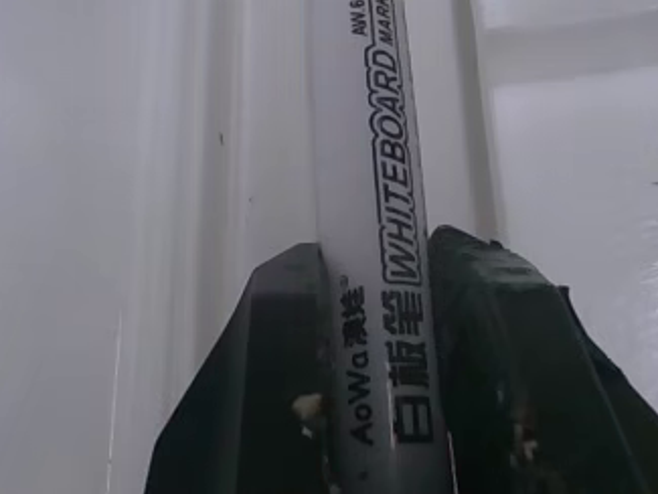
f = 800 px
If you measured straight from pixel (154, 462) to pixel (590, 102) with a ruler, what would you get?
0.094 metres

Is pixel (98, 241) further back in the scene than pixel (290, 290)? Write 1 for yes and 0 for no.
1

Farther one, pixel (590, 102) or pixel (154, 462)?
pixel (590, 102)

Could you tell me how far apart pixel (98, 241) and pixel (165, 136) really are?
0.022 metres

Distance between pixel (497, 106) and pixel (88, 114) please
0.067 metres

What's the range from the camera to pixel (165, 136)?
0.137 metres

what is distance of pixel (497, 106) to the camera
0.133 metres

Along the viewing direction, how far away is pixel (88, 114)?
0.129 metres

